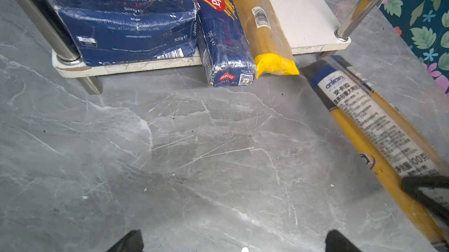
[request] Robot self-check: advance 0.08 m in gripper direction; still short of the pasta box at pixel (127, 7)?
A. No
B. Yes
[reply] B
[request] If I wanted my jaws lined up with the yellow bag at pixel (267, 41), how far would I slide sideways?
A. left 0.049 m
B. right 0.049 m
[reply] B
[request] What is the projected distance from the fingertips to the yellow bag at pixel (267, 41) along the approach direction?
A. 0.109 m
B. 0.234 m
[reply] B
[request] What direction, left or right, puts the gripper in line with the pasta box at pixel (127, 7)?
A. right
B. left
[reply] B
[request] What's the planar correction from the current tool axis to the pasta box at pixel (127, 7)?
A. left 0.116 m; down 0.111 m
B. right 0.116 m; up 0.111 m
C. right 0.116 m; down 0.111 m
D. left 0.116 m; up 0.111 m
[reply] D
